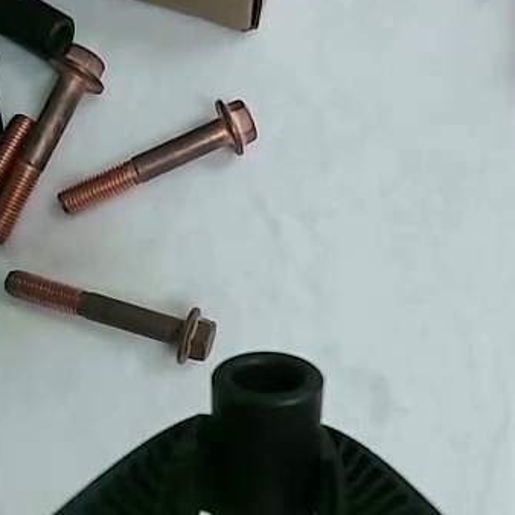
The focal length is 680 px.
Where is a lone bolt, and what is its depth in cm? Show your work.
Position in the image: (107, 316)
Opposite edges: (27, 301), (213, 341)
Size in the image = √((213 − 27)² + (341 − 301)²) = 190 px
Actual size ≈ 6.6 cm
Distance = focal length × actual size ÷ size in the image = 680 × 6.6 ÷ 190 = 23.6 cm
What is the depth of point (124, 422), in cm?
24.3
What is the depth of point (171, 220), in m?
0.252
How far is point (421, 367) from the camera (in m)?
0.254
